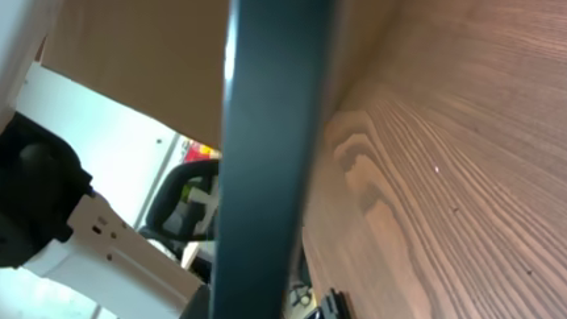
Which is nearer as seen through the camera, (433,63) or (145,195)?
(433,63)

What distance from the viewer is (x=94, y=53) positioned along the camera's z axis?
79.2 cm

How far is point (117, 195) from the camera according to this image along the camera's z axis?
2.66 metres

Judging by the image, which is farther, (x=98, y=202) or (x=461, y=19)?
(x=461, y=19)

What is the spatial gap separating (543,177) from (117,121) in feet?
8.08

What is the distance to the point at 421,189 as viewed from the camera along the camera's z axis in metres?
0.52

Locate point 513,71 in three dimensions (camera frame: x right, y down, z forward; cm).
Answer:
(23.2, -9.0, 45.8)

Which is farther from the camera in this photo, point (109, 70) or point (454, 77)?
point (109, 70)

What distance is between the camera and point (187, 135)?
88.1cm

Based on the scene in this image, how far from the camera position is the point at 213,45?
0.80 metres

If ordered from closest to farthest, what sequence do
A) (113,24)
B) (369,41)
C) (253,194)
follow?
1. (253,194)
2. (113,24)
3. (369,41)

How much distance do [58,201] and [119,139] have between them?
2.40m

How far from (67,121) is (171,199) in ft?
4.41

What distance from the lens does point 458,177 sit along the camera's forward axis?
467 mm

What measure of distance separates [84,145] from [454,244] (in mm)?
2516

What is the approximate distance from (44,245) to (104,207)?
0.06 metres

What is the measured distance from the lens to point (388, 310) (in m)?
0.48

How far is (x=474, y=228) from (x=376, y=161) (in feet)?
0.78

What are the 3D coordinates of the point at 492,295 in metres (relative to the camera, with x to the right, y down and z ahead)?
(0.169, 0.111, 0.370)

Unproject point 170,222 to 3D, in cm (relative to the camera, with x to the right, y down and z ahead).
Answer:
(-53.4, 29.3, 196.9)

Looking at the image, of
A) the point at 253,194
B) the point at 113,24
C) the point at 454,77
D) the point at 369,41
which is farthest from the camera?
the point at 369,41

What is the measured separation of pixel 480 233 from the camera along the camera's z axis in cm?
40.8

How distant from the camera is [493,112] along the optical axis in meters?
0.46
